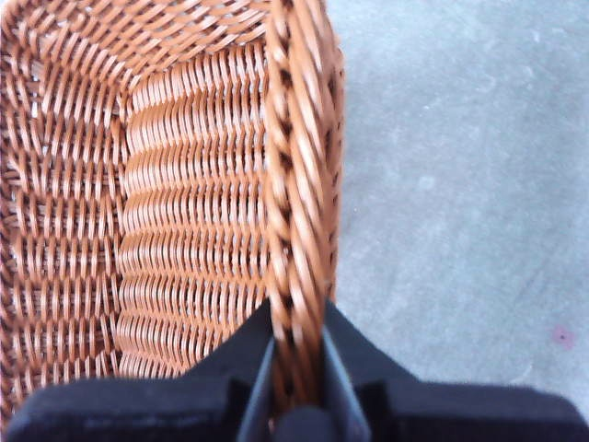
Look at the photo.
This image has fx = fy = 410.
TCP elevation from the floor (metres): 0.160
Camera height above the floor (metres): 0.285
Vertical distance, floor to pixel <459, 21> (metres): 0.000
